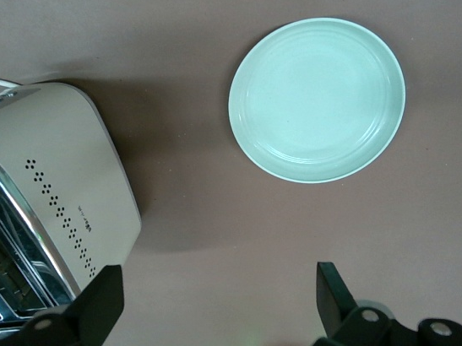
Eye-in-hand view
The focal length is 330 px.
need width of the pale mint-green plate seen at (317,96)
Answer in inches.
7.8 in.

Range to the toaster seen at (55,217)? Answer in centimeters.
29.6 cm.

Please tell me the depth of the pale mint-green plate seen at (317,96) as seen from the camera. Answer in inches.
15.2 in.

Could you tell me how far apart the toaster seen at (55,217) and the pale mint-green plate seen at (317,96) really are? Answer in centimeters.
30.1 cm.

